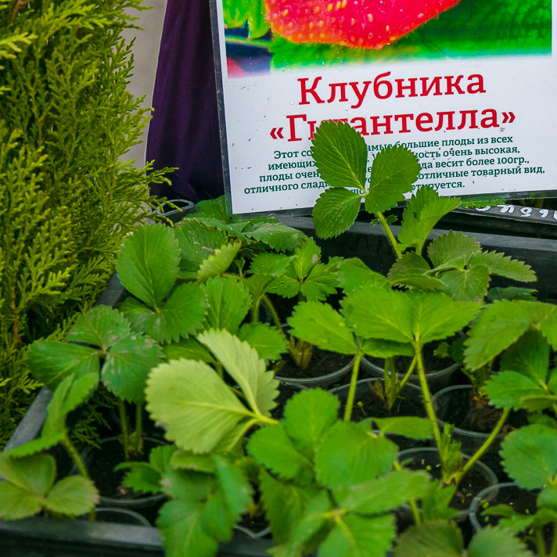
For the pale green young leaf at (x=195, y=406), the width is 4.2 centimetres.
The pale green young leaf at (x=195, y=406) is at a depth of 83.1 centimetres.
